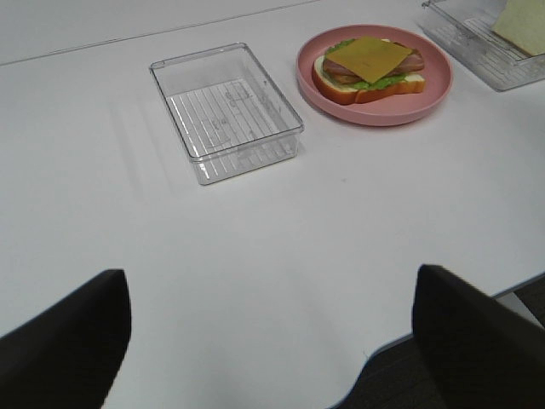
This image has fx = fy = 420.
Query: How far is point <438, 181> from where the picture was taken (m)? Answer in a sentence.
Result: From the viewpoint of this photo, point <438, 181> is 0.476 meters away.
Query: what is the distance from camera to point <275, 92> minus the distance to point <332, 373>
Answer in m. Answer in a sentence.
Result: The offset in depth of point <275, 92> relative to point <332, 373> is 0.173 meters.
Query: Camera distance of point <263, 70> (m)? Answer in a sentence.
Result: The range from the camera to point <263, 70> is 0.530 meters.
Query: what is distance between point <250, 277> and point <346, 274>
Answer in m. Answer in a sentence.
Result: The actual distance between point <250, 277> and point <346, 274> is close to 0.090 meters.
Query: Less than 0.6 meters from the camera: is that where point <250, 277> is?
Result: Yes
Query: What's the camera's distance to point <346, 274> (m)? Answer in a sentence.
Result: Point <346, 274> has a depth from the camera of 0.398 meters.
